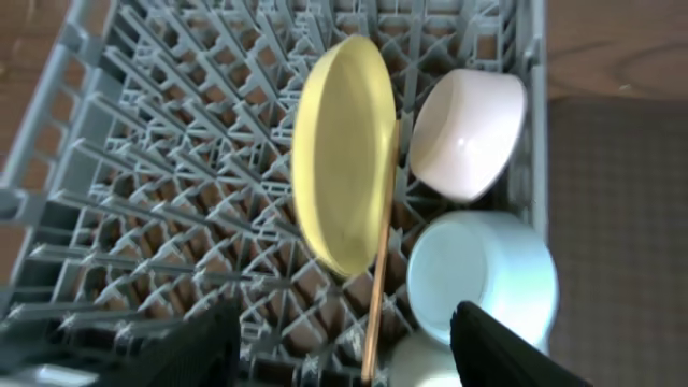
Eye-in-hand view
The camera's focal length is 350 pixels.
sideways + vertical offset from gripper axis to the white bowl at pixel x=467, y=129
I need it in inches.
right: 3.5 and up: 0.1
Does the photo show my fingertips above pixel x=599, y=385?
yes
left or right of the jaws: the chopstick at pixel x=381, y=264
right
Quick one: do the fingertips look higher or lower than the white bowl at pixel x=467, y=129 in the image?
lower
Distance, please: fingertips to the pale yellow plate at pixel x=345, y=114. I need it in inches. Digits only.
8.4
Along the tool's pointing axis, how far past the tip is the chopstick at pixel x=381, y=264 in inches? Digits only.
7.3
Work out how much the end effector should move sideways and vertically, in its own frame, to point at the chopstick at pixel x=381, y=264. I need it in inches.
right: 1.2 and down: 4.9
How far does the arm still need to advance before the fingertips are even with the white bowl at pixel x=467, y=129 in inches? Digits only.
7.2
